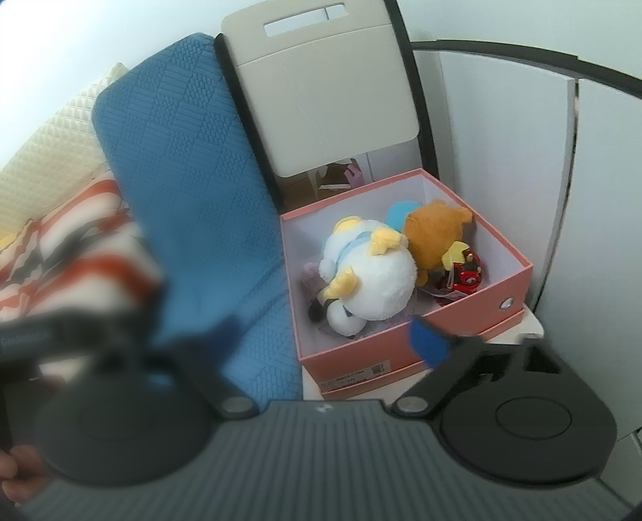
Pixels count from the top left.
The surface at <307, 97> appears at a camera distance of 0.495 metres.
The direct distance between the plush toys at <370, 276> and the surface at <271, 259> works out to 0.368 metres.
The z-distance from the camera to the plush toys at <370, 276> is 0.351 metres.
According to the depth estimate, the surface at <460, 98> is 0.502 metres from the camera.
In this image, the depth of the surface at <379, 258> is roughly 0.353 metres.
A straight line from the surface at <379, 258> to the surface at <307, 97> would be 0.333 metres long.
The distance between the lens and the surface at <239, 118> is 0.500 metres.
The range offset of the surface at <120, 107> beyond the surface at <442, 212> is 0.092 metres.
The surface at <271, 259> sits 0.675 metres from the camera.
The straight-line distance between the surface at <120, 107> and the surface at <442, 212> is 0.678 metres.
